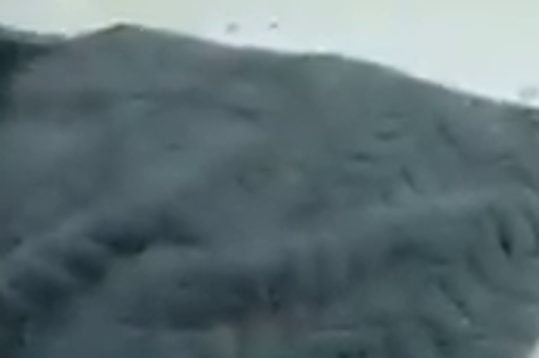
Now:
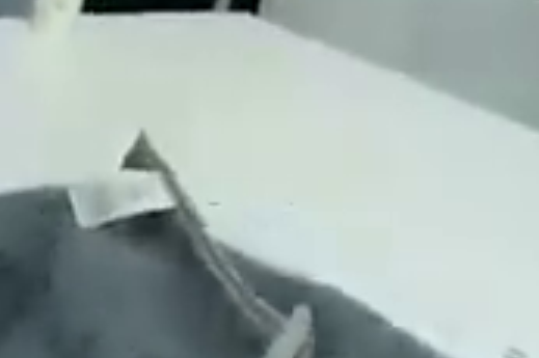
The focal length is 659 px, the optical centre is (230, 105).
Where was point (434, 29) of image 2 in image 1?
out of view
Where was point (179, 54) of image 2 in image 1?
out of view
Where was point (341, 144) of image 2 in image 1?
out of view
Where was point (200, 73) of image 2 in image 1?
out of view
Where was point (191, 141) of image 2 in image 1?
out of view
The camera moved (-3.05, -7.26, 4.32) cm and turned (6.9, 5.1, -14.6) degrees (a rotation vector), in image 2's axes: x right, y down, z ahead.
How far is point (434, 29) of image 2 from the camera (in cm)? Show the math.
Match in image 1: out of view, so can't triangulate
Depth by eye ~ 259.9 cm
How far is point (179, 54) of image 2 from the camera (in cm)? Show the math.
Match in image 1: out of view, so can't triangulate
Depth by eye ~ 84.0 cm
